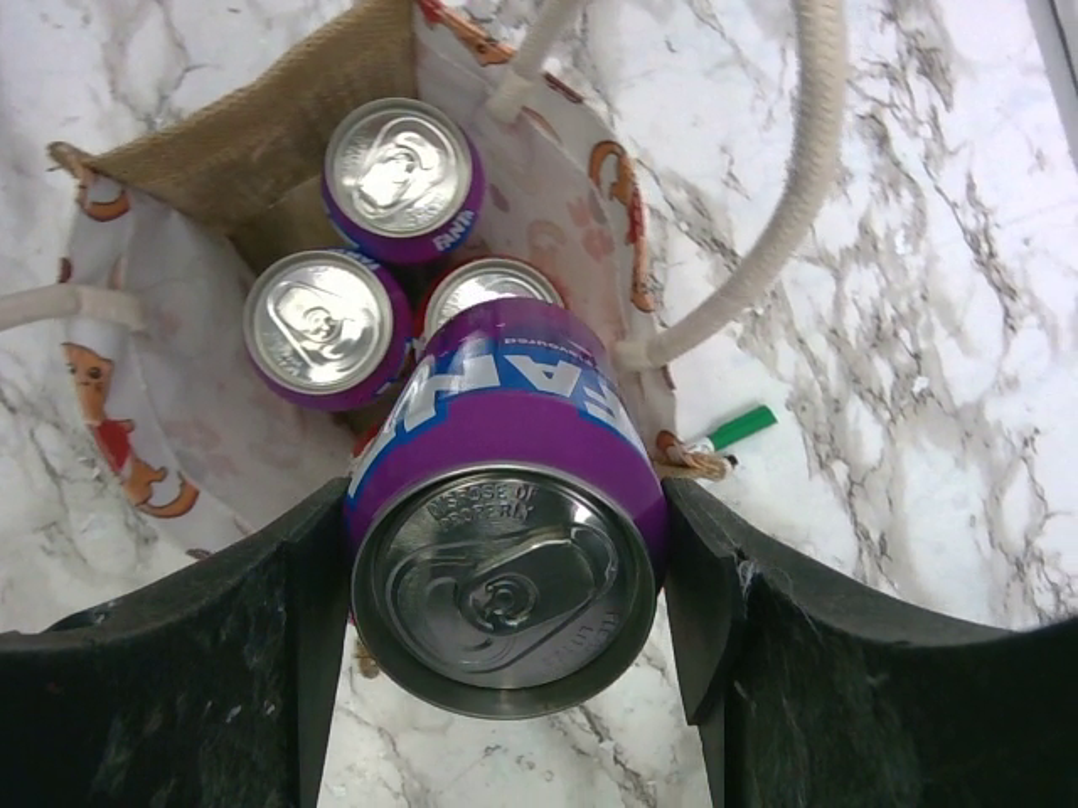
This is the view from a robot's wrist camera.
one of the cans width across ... 60 mm
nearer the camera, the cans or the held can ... The held can
